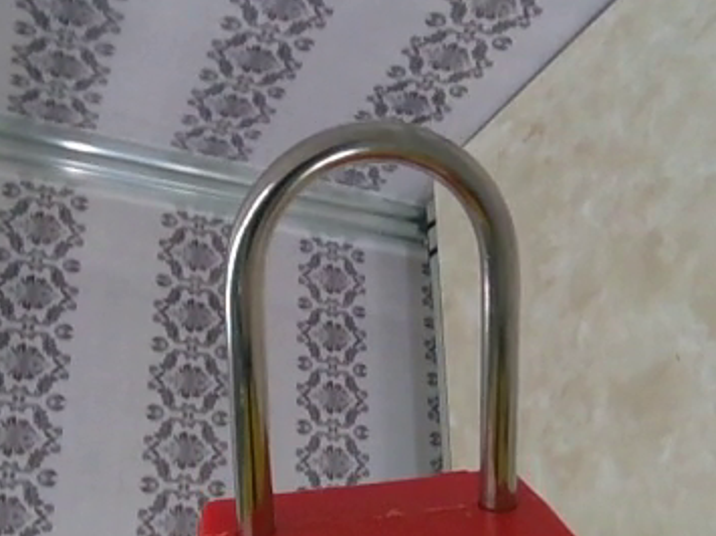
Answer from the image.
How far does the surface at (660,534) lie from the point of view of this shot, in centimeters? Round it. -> 43 centimeters.
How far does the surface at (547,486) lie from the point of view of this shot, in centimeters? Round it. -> 53 centimeters.
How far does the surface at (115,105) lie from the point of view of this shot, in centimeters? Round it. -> 65 centimeters.
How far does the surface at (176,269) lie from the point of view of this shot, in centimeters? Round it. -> 70 centimeters.
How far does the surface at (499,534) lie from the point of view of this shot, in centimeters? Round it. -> 8 centimeters.
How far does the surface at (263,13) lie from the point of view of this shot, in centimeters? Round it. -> 57 centimeters.
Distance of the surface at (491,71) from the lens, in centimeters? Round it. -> 63 centimeters.
